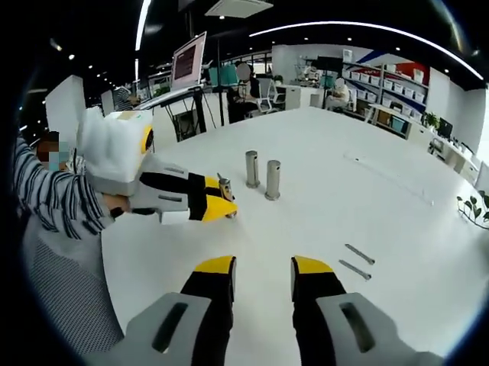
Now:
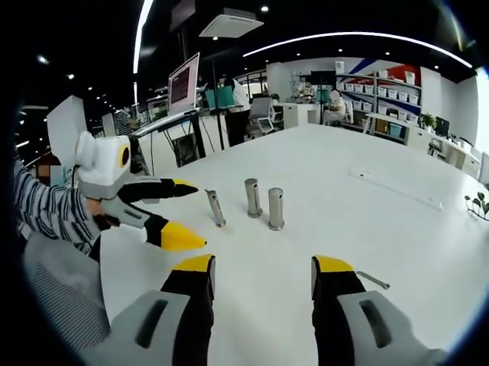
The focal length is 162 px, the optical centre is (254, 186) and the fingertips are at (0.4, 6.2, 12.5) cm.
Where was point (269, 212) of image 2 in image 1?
[267, 183]
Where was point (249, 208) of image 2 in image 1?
[248, 179]
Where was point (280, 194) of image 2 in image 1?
[277, 165]
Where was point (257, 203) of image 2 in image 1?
[255, 174]
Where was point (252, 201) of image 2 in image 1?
[251, 172]
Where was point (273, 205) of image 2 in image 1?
[270, 176]
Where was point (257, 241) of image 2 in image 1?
[254, 210]
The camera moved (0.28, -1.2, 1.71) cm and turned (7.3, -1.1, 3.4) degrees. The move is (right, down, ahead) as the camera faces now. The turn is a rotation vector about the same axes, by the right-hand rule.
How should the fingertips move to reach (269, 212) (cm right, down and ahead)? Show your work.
Match in image 1: (267, 183)
Lens distortion: small
With the camera's turn undone = (267, 183) rotated by (-7.3, 1.1, -3.4) degrees = (271, 203)
Disparity in y = 203 − 212 = -9 px, too small to triangulate
Estimated depth ≈ 23.3 cm
Right of the camera ≈ 2.2 cm
Down from the camera ≈ 3.9 cm
Offset = (right, down, depth) − fingertips = (2.2, 3.9, 23.3) − (0.4, 6.2, 12.5) = (1.8, -2.3, 10.8) cm
Between the fingers? no
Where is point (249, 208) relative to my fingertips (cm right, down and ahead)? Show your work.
Match in image 1: (248, 179)
Lens distortion: small
With the camera's turn undone = (248, 179) rotated by (-7.3, 1.1, -3.4) degrees = (251, 200)
Disparity in y = 200 − 208 = -8 px, too small to triangulate
Estimated depth ≈ 26.8 cm
Right of the camera = (x − centre x) × depth ÷ focal length = (249 − 254) × 26.8 ÷ 162 = -0.8 cm
Down from the camera = (y − centre y) × depth ÷ focal length = (208 − 186) × 26.8 ÷ 162 = 3.6 cm
Offset = (right, down, depth) − fingertips = (-0.8, 3.6, 26.8) − (0.4, 6.2, 12.5) = (-1.2, -2.6, 14.3) cm
Between the fingers? no
